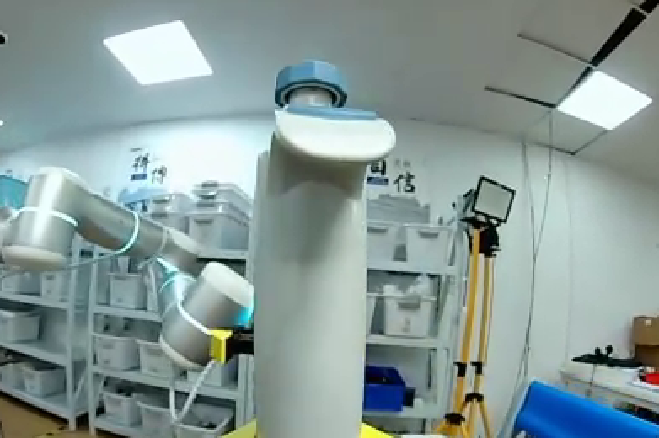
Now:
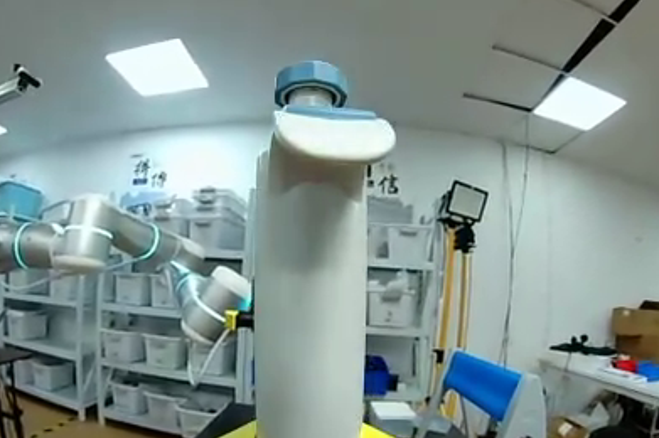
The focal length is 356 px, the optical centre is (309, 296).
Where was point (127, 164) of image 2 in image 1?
[126, 158]
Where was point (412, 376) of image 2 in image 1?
[427, 390]
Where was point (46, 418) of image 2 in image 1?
[35, 427]
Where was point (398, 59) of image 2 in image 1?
[418, 46]
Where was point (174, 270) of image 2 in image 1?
[160, 268]
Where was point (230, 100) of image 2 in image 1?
[235, 91]
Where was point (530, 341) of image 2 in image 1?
[551, 351]
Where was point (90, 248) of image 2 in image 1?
[46, 236]
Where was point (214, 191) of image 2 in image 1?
[217, 185]
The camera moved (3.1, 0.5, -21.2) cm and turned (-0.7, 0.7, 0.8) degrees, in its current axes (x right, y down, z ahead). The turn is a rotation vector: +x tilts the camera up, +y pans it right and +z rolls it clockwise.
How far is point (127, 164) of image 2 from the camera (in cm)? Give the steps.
In image 1: (126, 158)
Lens distortion: too large to triangulate
Depth: about 288.7 cm
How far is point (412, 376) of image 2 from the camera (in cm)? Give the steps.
In image 1: (427, 390)
Lens distortion: too large to triangulate
Depth: about 262.2 cm
